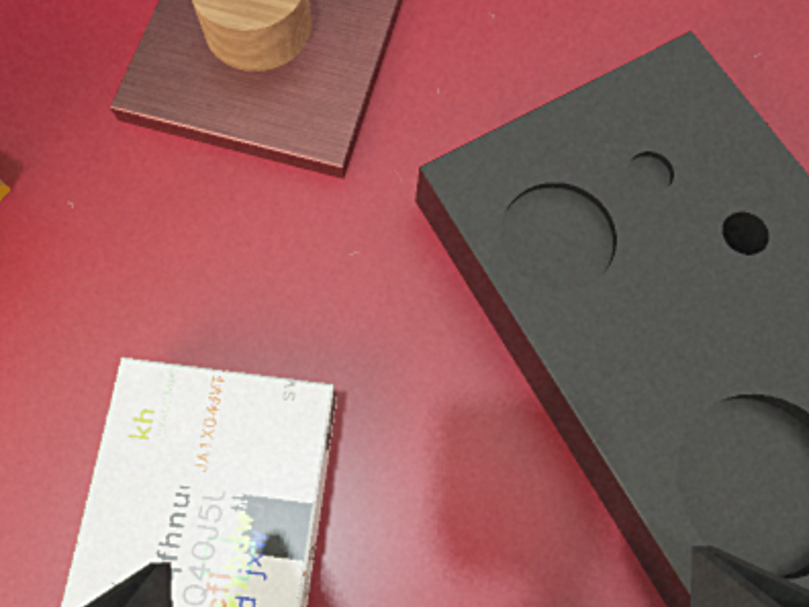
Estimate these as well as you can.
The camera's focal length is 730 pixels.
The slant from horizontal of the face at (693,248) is 0°.
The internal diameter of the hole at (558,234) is 4 centimeters.
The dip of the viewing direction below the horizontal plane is 73°.
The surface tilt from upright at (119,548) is 90°.
